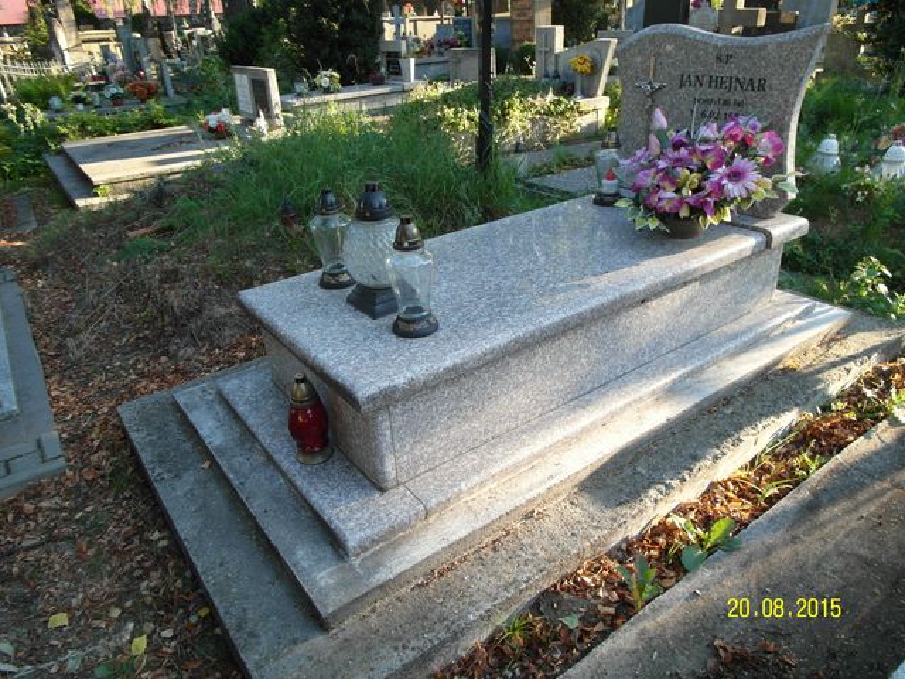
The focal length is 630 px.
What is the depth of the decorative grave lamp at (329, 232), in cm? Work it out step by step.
Edge pixels: (327, 188), (334, 289)
Real size ≈ 32.5 cm
Apparent size = √((334 - 327)² + (289 - 188)²) = 101 px
Distance = focal length × real size / apparent size = 630 × 32.5 / 101 = 202.7 cm
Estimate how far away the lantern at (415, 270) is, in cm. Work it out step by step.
Edge pixels: (406, 215), (416, 338)
Real size ≈ 32.6 cm
Apparent size = √((416 - 406)² + (338 - 215)²) = 123 px
Distance = focal length × real size / apparent size = 630 × 32.6 / 123 = 167.0 cm
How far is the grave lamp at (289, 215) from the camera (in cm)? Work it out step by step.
Edge pixels: (286, 199), (291, 232)
Real size ≈ 20.4 cm
Apparent size = √((291 - 286)² + (232 - 199)²) = 33 px
Distance = focal length × real size / apparent size = 630 × 20.4 / 33 = 389.5 cm
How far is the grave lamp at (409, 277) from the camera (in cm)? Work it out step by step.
Edge pixels: (405, 215), (416, 338)
Real size ≈ 32.6 cm
Apparent size = √((416 - 405)² + (338 - 215)²) = 123 px
Distance = focal length × real size / apparent size = 630 × 32.6 / 123 = 167.0 cm
